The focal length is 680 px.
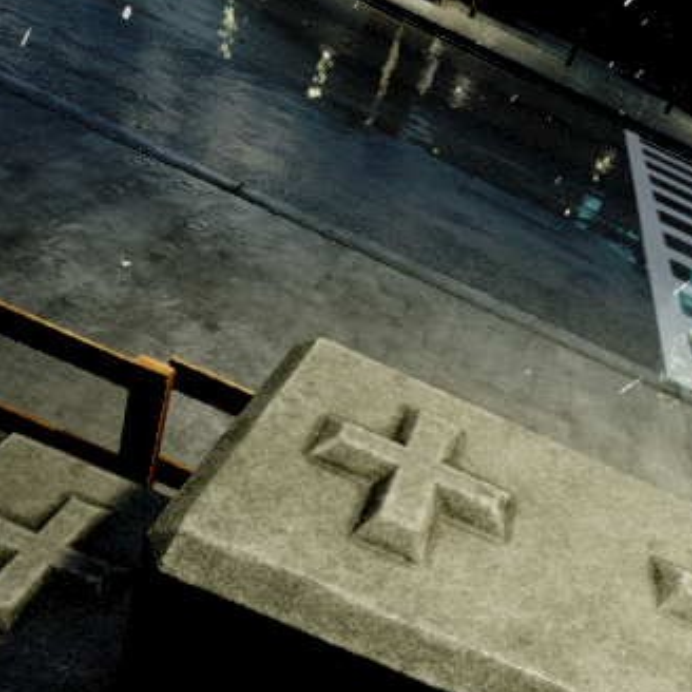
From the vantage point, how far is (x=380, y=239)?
791 cm

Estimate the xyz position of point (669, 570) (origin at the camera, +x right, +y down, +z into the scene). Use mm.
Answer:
(891, 621, 1714)

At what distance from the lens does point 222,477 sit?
1609mm

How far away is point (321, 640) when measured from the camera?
142 cm

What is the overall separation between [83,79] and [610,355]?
6985 millimetres

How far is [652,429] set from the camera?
5863 millimetres

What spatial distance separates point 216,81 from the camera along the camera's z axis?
10383 mm

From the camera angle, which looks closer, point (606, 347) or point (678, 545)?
point (678, 545)

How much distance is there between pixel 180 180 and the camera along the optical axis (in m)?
6.91

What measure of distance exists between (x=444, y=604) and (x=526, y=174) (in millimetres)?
11584

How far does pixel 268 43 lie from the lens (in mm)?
13031

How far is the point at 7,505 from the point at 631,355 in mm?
6753

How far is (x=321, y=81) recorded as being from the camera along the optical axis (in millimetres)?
12251

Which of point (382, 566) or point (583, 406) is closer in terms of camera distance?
point (382, 566)

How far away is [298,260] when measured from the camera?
6367 mm

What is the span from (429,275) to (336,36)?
34.3 ft

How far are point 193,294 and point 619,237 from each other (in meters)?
8.07

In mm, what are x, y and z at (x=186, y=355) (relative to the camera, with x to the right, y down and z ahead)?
(-1047, 80, 4843)

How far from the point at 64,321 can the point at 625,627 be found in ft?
13.6

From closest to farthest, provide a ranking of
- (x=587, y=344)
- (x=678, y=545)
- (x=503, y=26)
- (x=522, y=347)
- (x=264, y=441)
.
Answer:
(x=264, y=441), (x=678, y=545), (x=522, y=347), (x=587, y=344), (x=503, y=26)

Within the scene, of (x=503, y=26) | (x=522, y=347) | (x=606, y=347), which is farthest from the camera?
(x=503, y=26)

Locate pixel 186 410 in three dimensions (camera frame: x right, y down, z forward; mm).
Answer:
(-960, 415, 4414)

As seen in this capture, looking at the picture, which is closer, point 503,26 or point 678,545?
point 678,545
